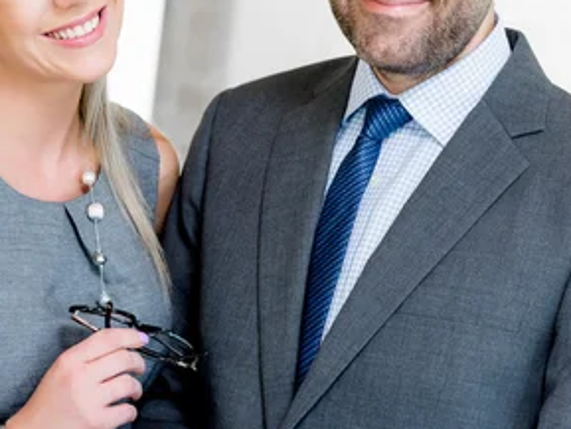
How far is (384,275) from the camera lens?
1681 mm

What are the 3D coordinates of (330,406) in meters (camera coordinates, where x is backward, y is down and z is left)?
(-1.69, 0.22, -0.05)

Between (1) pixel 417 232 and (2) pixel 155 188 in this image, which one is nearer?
(1) pixel 417 232

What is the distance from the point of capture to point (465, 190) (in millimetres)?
1696

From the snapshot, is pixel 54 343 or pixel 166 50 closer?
pixel 54 343

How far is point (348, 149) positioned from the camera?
185 cm

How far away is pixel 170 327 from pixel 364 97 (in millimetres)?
403

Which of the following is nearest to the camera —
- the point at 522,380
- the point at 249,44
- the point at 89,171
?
the point at 522,380

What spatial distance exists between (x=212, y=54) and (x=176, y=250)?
2.25 m

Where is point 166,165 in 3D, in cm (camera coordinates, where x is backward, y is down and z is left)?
(-211, -7, 17)

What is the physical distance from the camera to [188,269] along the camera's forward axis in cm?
199

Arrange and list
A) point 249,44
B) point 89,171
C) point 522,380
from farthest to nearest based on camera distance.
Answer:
1. point 249,44
2. point 89,171
3. point 522,380

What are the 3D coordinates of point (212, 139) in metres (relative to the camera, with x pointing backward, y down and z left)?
(-1.96, -0.10, 0.10)

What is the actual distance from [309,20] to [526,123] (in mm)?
2371

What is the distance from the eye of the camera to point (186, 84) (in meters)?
4.20

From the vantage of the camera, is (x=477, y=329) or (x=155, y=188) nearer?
(x=477, y=329)

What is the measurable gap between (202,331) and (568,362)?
48 centimetres

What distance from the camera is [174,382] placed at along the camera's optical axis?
1930 millimetres

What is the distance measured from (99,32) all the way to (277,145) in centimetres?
27

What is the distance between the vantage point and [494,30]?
1.83 meters

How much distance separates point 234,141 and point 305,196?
171mm

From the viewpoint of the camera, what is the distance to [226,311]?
1.81 meters

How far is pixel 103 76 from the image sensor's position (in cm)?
188
